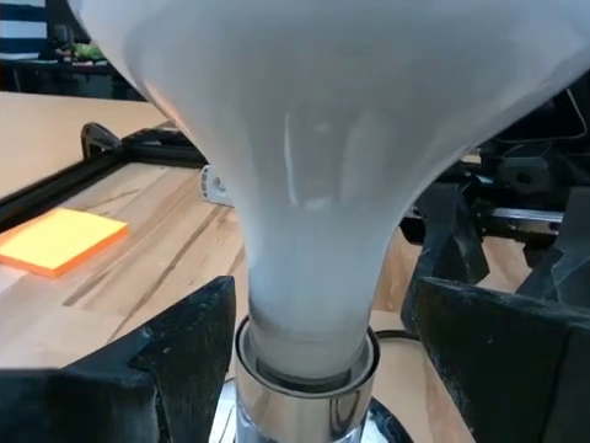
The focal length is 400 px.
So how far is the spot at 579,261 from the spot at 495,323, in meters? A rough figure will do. 0.11
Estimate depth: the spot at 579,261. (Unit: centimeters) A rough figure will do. 16
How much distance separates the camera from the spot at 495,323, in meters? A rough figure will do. 0.07
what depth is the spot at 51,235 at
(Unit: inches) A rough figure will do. 12
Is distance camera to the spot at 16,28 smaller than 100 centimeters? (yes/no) no
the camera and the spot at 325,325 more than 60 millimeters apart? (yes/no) yes
